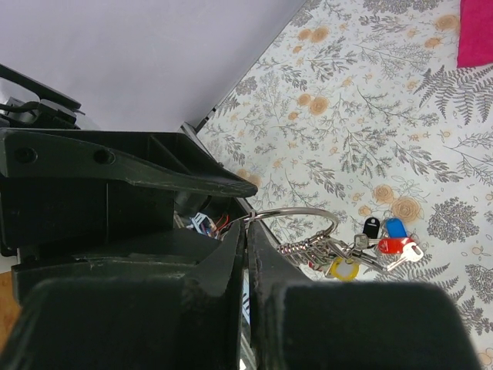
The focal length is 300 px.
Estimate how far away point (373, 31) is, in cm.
57.0
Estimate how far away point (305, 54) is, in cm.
65.5
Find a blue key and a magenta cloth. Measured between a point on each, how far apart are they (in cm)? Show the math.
Blue key: pixel (396, 230), depth ≈ 43.3 cm
Magenta cloth: pixel (476, 53), depth ≈ 43.9 cm
Difference in the image plane ≈ 28.7 cm
Depth difference = 43.9 − 43.3 = 0.6 cm
Straight-line distance = √(difference in the image plane² + depth difference²) = √(28.7² + 0.6²) = 28.7 cm
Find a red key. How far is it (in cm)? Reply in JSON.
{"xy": [390, 246], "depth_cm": 43.0}
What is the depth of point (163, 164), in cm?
18.2
